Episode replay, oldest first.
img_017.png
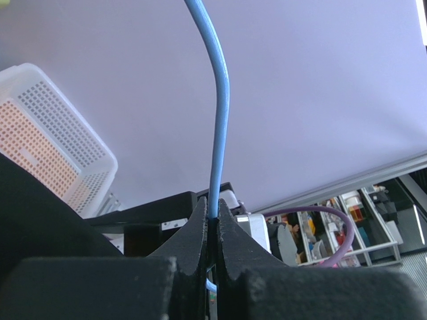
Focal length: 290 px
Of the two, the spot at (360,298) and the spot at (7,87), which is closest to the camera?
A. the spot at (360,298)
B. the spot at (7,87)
A.
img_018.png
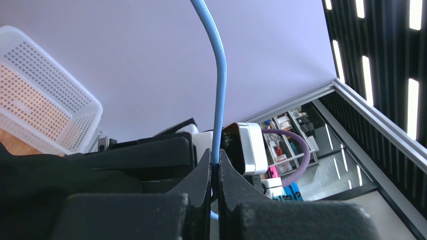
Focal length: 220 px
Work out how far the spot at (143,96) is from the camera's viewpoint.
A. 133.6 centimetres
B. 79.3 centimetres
B.
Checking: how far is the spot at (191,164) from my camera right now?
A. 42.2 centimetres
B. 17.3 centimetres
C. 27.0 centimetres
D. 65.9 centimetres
B.
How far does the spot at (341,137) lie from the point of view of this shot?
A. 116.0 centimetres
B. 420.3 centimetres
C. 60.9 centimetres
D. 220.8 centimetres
B.
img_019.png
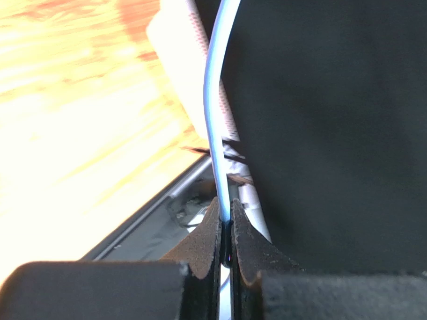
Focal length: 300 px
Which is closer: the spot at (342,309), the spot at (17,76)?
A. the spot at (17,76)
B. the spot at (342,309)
B.
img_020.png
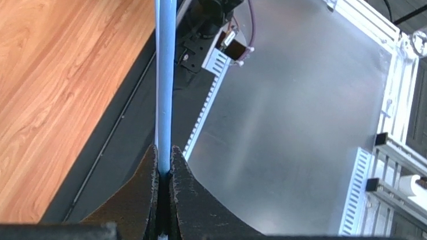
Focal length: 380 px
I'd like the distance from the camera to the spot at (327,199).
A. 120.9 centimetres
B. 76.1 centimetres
B.
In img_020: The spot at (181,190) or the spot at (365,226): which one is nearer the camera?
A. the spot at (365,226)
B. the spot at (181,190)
B.
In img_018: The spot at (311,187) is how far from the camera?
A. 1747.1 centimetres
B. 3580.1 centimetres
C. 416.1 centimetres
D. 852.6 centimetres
C.
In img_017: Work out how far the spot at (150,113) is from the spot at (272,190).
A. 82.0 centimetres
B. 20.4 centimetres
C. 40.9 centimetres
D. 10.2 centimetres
C.
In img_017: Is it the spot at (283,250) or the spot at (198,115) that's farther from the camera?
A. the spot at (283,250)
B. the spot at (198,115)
B.
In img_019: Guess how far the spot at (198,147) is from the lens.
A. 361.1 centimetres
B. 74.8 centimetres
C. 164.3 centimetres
B.
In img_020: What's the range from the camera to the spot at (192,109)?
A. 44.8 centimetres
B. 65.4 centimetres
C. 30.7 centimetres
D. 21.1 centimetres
B.
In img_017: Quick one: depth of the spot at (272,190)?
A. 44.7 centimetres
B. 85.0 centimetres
B.
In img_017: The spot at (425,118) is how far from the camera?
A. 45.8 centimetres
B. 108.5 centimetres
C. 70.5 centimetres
C.
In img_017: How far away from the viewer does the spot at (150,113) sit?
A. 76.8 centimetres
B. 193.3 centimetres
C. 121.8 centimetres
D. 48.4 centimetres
A.
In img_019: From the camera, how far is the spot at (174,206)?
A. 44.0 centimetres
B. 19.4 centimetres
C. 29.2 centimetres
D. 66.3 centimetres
D.
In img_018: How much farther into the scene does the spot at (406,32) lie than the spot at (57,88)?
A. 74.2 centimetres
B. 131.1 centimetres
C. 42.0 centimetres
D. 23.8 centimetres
B.
